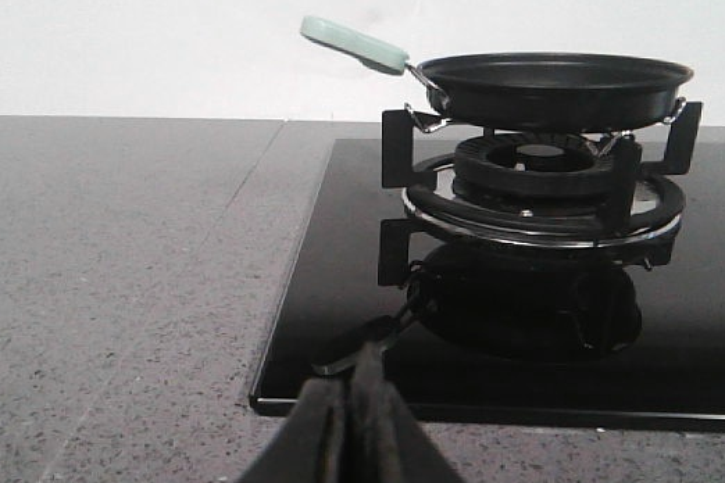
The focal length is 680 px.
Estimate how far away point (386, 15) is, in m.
0.668
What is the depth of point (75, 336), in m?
0.304
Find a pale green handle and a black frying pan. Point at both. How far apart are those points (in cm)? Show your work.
Pale green handle: at (378, 54), depth ~ 38.3 cm
Black frying pan: at (504, 90), depth ~ 36.6 cm
Difference across the image ~ 7.2 cm
Depth difference = 38.3 - 36.6 = 1.7 cm
Total distance = sqrt(difference across the image**2 + depth difference**2) = sqrt(7.2**2 + 1.7**2) = 7.4 cm
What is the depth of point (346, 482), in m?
0.104
